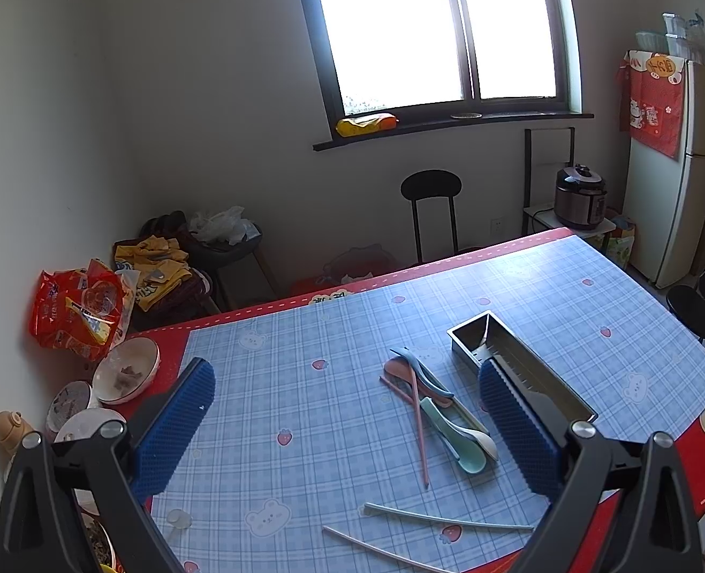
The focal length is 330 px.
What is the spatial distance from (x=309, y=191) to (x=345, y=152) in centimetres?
22.2

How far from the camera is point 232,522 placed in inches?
14.34

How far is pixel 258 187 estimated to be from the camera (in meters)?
1.31

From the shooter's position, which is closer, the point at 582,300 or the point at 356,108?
the point at 582,300

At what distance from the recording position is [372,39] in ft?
3.75

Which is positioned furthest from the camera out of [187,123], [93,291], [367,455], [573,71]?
[573,71]

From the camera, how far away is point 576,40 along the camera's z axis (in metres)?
1.10

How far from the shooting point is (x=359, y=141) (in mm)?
1270

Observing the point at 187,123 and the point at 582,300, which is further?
the point at 187,123

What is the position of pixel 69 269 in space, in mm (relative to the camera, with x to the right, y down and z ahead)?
(-791, -35, 675)

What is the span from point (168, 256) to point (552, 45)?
216.2 centimetres

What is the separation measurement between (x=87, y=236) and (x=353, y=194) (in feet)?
3.49

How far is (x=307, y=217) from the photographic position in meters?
1.41

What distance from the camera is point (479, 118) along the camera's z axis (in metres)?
1.28

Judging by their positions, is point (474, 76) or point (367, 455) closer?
point (367, 455)

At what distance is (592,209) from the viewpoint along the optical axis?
1.22m

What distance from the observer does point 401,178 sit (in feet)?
4.58

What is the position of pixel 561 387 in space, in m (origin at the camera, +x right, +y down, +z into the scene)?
(0.317, 0.157, 0.415)

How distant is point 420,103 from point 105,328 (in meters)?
1.50

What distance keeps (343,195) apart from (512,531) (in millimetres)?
1326

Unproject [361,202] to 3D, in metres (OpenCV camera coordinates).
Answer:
(0.038, -0.369, 1.422)

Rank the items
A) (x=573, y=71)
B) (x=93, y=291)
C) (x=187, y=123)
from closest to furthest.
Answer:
(x=93, y=291) → (x=187, y=123) → (x=573, y=71)

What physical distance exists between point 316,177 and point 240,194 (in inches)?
13.10
